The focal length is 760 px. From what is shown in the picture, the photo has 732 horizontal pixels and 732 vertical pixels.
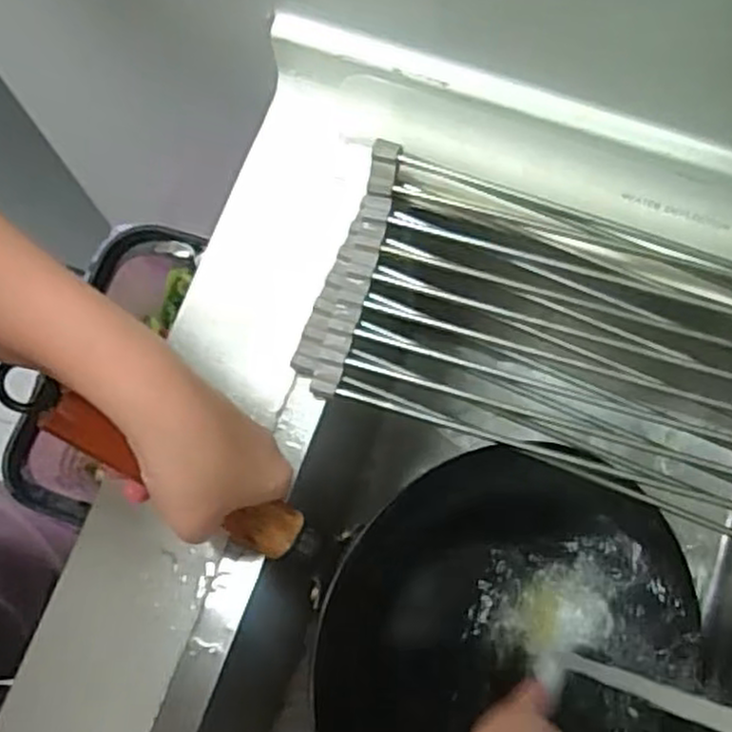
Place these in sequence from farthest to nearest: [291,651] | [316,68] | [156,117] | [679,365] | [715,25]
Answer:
[156,117] > [291,651] > [316,68] > [679,365] > [715,25]

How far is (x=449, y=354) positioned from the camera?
1.637 feet

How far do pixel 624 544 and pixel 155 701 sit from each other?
36.8 centimetres

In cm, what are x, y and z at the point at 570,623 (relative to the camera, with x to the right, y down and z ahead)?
(16.2, 20.4, 56.9)

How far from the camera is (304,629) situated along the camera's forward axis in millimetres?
631

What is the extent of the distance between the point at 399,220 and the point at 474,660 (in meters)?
0.395

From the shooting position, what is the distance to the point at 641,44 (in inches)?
18.35

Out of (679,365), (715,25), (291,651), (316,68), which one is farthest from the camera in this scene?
(291,651)

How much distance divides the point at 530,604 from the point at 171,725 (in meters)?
0.287

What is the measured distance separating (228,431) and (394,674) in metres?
0.409

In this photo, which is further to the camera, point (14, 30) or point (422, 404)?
point (14, 30)

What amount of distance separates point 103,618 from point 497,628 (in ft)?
0.965

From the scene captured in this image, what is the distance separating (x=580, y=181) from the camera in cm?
51.4

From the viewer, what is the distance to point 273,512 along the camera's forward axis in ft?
1.445

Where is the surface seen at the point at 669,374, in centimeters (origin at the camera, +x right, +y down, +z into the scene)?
(19.7, 0.6, 48.1)

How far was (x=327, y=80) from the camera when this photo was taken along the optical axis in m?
0.556

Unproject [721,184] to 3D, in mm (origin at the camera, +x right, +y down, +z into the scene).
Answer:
(229, -115, 491)

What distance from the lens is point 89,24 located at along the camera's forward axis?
2.109ft

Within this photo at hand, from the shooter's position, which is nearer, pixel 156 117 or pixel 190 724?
pixel 190 724

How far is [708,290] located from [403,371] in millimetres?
205

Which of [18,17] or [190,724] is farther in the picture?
[18,17]

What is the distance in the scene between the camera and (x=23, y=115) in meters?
0.797

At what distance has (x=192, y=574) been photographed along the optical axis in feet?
1.527
